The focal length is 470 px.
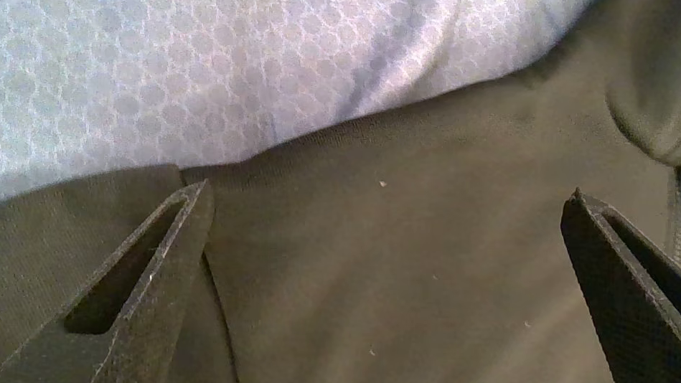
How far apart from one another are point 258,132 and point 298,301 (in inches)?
2.22

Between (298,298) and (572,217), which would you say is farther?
(298,298)

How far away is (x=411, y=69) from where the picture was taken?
17.1cm

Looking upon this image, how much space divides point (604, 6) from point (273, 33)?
15.3cm

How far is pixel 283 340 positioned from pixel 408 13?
0.122m

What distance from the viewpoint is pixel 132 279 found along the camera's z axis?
88mm

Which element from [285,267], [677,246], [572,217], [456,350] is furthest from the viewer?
[677,246]

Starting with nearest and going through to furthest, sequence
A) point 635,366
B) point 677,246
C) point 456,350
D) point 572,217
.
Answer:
point 635,366 < point 572,217 < point 456,350 < point 677,246

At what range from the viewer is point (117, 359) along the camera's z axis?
7.0 centimetres

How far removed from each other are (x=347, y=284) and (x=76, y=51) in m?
0.108

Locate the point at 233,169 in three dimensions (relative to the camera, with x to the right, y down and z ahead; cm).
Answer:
(-3.2, -0.6, 14.0)

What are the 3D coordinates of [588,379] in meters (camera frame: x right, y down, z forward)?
(0.133, 0.101, 0.241)

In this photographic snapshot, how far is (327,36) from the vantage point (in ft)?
0.531

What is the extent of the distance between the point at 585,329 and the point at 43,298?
23.7 cm

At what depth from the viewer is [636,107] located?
0.692 feet

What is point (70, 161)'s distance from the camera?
0.437 feet

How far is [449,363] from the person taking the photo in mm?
194

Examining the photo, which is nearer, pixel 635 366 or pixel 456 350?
pixel 635 366

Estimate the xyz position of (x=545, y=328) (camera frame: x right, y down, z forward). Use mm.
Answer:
(99, 67, 219)

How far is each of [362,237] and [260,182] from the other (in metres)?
0.042

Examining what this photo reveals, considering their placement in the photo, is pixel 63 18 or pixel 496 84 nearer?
pixel 63 18

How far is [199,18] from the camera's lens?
0.472 feet

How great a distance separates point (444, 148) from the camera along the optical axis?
173 mm
